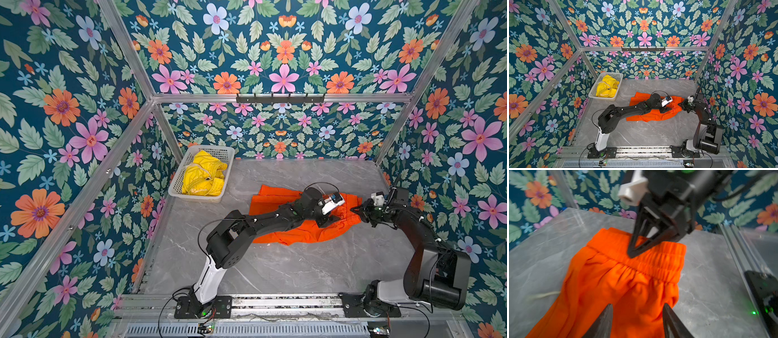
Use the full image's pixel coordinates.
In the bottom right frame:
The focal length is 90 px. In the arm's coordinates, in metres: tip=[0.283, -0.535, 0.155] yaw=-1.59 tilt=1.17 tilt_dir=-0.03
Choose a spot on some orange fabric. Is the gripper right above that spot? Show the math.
Orange fabric: at (625, 280)
Spot straight below the gripper: (635, 325)
Gap right in the image ≈ -0.018 m
Gap up in the image ≈ 0.045 m
Image right, in the arm's axes = (cos(yaw), sin(yaw)) = (cos(-1.59), sin(-1.59)) = (-0.019, -1.000)
Image up, in the arm's axes = (-sin(yaw), cos(yaw)) = (1.000, -0.019)
Move = gap right · image right + gap up · image up = -0.018 · (-0.019, -1.000) + 0.045 · (1.000, -0.019) = (0.045, 0.017) m
New position = tip + move = (0.283, -0.535) + (0.045, 0.017) = (0.328, -0.518) m
Distance to move = √(0.045² + 0.017²) = 0.048 m
Lined up (within 0.02 m)? 0.048 ≥ 0.02, so no
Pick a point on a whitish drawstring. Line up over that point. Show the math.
Whitish drawstring: at (542, 295)
Spot straight below the gripper: (635, 325)
Gap right in the image ≈ -0.225 m
Gap up in the image ≈ 0.058 m
Image right, in the arm's axes = (cos(yaw), sin(yaw)) = (cos(-1.59), sin(-1.59)) = (-0.019, -1.000)
Image up, in the arm's axes = (-sin(yaw), cos(yaw)) = (1.000, -0.019)
Move = gap right · image right + gap up · image up = -0.225 · (-0.019, -1.000) + 0.058 · (1.000, -0.019) = (0.062, 0.224) m
New position = tip + move = (0.283, -0.535) + (0.062, 0.224) = (0.345, -0.311) m
Distance to move = √(0.062² + 0.224²) = 0.232 m
Lined up to begin with (within 0.02 m)? 0.232 ≥ 0.02, so no
